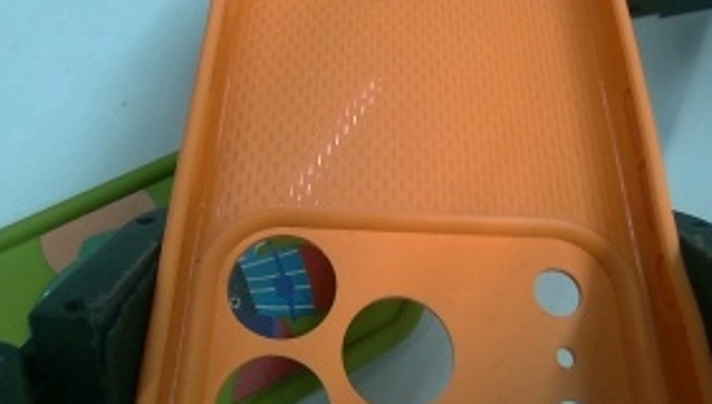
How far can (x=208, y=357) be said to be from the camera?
7.4cm

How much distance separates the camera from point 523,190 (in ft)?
0.272

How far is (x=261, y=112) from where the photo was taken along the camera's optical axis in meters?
0.087

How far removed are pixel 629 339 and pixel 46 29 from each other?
0.189 m

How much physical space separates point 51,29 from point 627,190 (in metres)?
0.179

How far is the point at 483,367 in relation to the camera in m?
0.072

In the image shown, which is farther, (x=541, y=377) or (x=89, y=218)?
(x=89, y=218)

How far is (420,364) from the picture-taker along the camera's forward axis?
0.153 meters

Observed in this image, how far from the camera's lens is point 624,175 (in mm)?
83

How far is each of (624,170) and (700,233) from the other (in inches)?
0.54

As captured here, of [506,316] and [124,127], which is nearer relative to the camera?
[506,316]

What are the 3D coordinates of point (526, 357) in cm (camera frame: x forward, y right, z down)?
(7.3, 2.3, 2.1)

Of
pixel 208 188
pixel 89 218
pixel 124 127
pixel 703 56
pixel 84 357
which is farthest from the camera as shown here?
pixel 703 56

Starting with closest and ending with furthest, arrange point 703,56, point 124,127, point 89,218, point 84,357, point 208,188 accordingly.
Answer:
point 84,357
point 208,188
point 89,218
point 124,127
point 703,56

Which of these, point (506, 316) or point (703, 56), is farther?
point (703, 56)

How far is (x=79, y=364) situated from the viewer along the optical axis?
0.201ft

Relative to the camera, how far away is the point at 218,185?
8.2cm

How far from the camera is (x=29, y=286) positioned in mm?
140

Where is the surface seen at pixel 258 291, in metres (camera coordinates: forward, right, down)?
(0.145, -0.025, 0.024)

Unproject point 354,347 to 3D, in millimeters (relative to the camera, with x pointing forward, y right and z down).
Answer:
(143, 0, 38)

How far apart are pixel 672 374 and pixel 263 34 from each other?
8.0cm

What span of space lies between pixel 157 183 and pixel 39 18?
7.8 cm
